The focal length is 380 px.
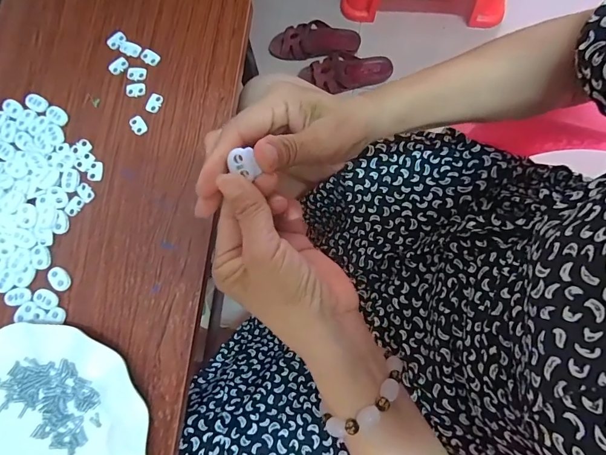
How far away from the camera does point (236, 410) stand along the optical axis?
424mm

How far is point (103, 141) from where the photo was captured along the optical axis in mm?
365

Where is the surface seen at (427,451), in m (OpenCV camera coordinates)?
(0.078, 0.140, 0.236)

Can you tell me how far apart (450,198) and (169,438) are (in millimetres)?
367

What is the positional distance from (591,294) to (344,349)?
0.140 m

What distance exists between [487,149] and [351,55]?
60.4 cm

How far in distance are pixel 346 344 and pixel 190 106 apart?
27.6 centimetres

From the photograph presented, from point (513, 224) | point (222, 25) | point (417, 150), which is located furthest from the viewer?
point (417, 150)

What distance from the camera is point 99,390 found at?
1.045 ft

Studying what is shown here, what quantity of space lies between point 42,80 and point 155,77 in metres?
0.115

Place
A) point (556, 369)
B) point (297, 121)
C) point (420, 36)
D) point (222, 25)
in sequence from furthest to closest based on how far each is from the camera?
point (420, 36)
point (222, 25)
point (297, 121)
point (556, 369)

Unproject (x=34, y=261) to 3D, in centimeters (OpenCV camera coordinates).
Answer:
(-24.3, 3.0, 34.2)

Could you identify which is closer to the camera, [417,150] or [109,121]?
[109,121]

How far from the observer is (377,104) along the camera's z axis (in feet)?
0.942

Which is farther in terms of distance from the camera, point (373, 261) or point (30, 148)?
point (373, 261)

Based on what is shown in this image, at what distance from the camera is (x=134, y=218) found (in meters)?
0.352

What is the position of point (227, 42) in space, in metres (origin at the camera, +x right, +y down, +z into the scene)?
(-0.076, -0.185, 0.379)

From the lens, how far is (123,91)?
1.225 feet

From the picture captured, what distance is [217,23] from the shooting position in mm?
382

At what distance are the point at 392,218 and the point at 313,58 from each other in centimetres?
64.0

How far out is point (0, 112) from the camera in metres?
0.371

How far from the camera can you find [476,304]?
347 mm

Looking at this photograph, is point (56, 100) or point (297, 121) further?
point (56, 100)
